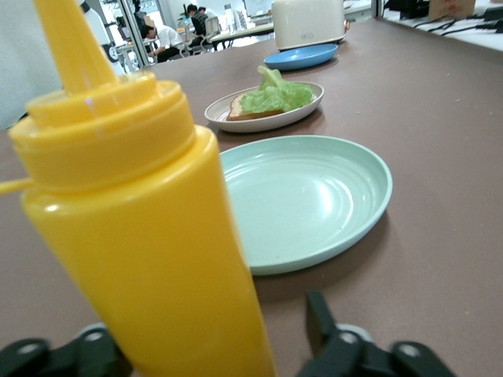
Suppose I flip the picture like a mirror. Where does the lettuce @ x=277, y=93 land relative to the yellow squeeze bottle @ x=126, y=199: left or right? left
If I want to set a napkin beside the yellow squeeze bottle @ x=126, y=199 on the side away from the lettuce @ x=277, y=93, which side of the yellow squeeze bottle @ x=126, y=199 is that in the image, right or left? left
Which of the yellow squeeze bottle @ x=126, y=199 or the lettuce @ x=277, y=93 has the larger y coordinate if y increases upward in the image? the lettuce
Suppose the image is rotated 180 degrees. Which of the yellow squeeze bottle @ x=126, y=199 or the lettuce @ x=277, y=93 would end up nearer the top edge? the yellow squeeze bottle
